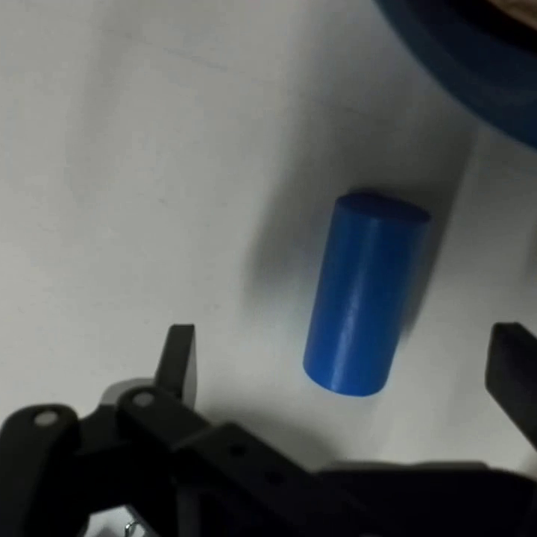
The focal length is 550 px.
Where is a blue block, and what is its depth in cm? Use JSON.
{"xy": [365, 294], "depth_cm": 16.1}
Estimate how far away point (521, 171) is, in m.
0.178
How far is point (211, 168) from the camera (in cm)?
16.5
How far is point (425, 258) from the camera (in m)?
0.187
